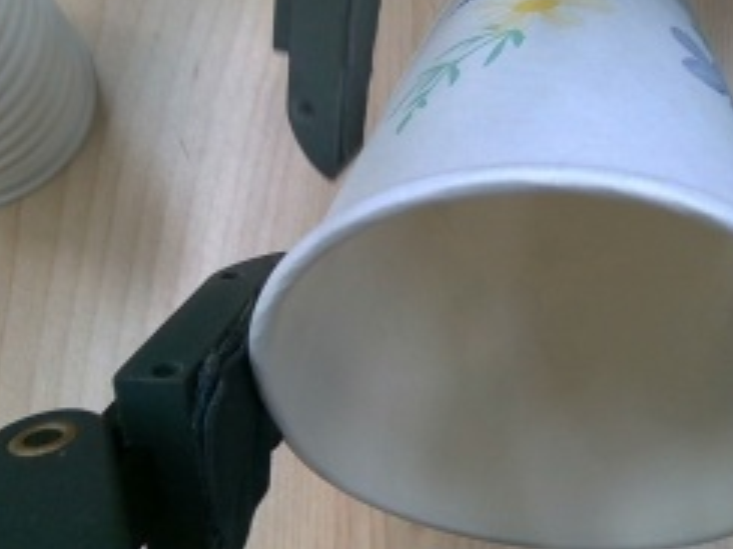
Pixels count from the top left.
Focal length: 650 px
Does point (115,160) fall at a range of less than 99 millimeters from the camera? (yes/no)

No.

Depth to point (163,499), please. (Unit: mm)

Point (163,499) sits 71 millimeters from the camera.

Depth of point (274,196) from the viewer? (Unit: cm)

Point (274,196) is at a depth of 19.8 centimeters.

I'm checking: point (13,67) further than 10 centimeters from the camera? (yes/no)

Yes.

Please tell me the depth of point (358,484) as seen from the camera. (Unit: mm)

From the viewpoint of this photo, point (358,484) is 88 millimeters away.

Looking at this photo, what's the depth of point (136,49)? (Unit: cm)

The depth of point (136,49) is 21.1 centimeters.

